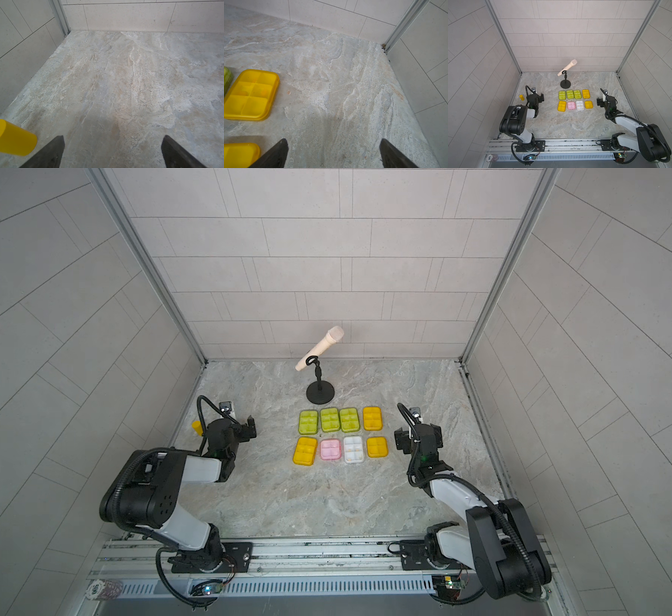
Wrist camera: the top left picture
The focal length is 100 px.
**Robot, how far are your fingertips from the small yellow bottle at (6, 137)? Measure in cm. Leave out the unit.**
12.5

